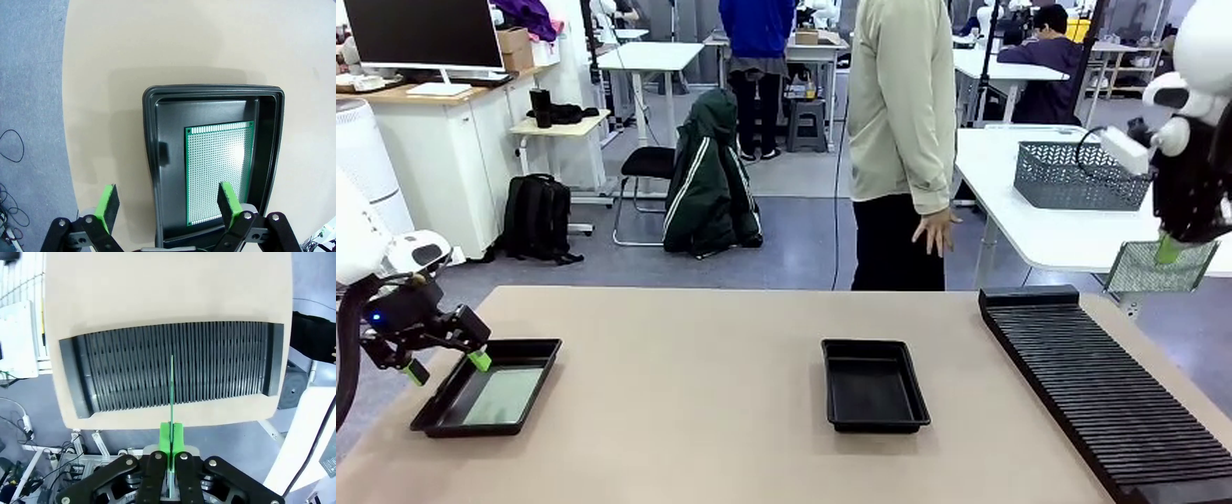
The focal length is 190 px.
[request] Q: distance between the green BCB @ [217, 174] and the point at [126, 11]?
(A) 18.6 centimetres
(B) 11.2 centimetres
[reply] A
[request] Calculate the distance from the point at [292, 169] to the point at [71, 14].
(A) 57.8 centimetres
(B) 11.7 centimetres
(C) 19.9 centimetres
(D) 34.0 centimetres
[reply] D
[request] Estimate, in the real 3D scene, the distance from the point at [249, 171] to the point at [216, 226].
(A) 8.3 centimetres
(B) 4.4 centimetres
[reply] A
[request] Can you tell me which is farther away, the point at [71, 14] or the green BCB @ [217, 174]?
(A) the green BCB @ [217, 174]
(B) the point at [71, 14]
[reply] A
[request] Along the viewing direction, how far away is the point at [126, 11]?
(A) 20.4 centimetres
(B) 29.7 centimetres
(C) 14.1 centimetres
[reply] C
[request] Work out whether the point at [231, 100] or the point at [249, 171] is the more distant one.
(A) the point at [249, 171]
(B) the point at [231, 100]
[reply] A
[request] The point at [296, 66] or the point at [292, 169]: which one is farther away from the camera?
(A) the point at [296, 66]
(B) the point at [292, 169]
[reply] B
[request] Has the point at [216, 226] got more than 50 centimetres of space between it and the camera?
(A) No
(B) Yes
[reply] A
